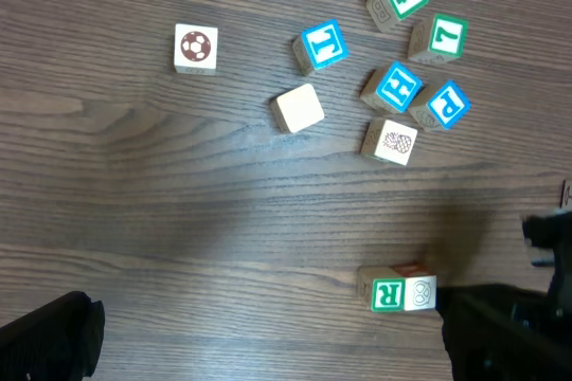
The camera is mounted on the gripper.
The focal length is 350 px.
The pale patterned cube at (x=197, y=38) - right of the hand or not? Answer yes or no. No
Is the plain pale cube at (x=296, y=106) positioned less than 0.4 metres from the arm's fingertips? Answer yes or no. Yes
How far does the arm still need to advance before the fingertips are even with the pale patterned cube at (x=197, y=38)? Roughly 20.1 centimetres
